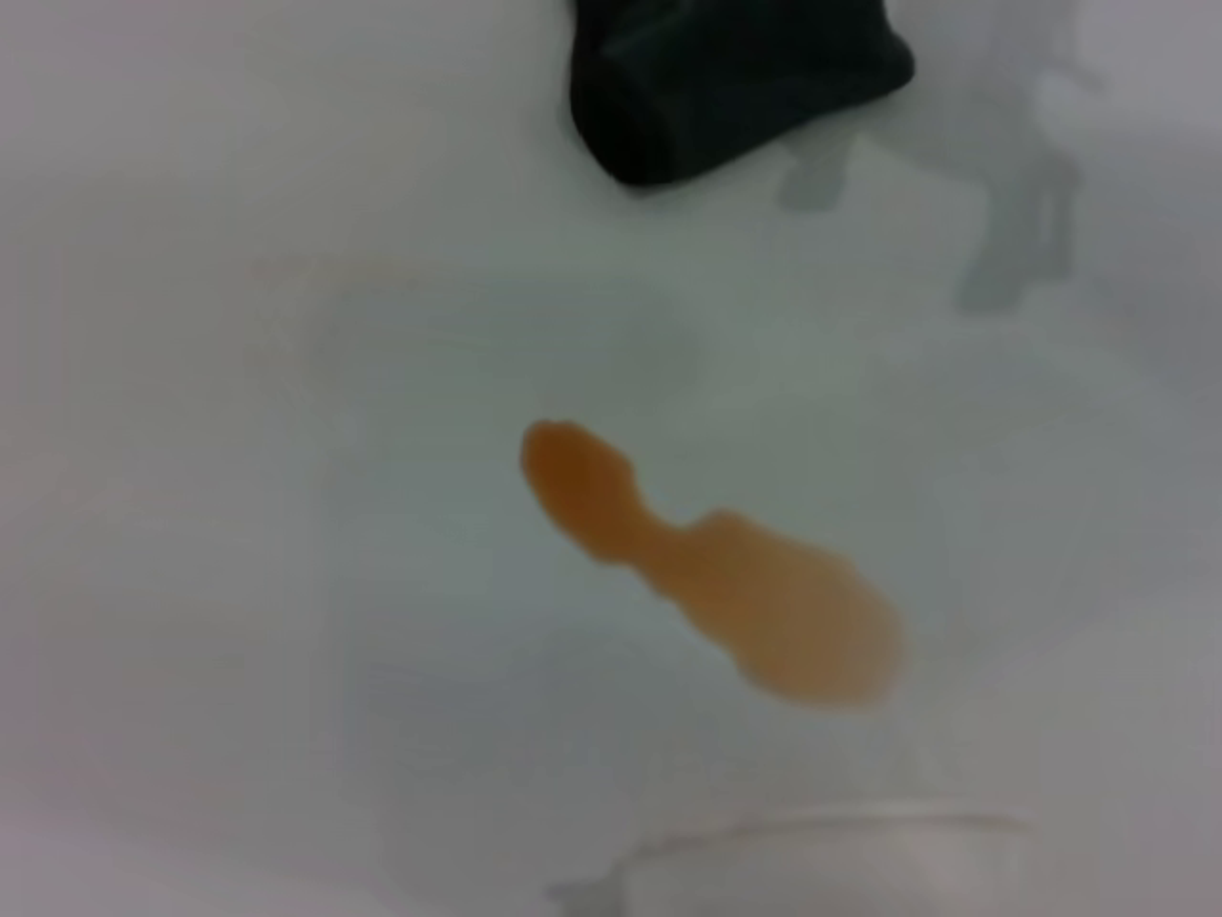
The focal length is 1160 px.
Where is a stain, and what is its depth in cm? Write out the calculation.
Pixel: (787, 606)
Endpoints: (533, 488), (898, 671)
Size in the image = sqrt((898 - 533)**2 + (671 - 488)**2) = 408 px
True size ~ 9.9 cm
Distance from the camera = focal length * true size / size in the image = 1160 * 9.9 / 408 = 28.1 cm
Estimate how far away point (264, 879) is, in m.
0.241
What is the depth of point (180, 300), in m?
0.323
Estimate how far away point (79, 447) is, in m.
0.296
